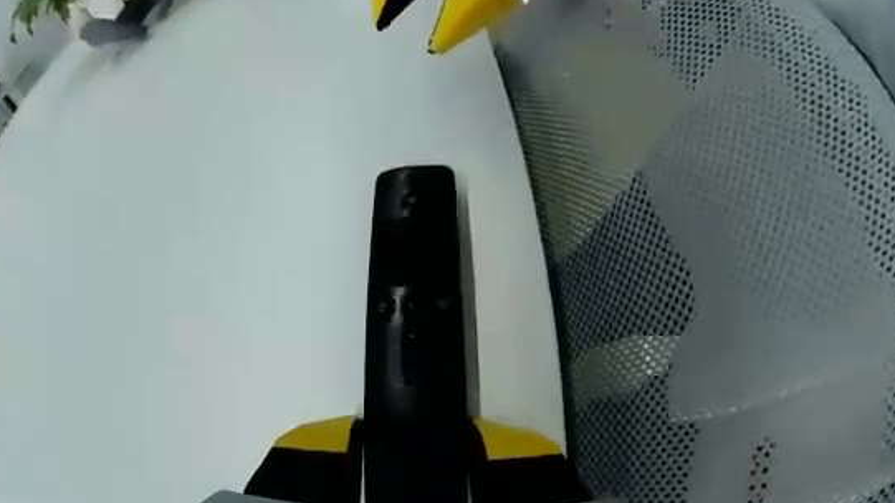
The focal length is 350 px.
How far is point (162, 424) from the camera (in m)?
0.120
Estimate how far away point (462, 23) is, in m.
0.130
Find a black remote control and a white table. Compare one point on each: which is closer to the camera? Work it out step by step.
Black remote control: at (414, 341), depth ≈ 12.0 cm
White table: at (174, 267), depth ≈ 15.7 cm
Compare the depths: 12.0 < 15.7
Answer: black remote control
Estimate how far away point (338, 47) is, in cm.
23.6
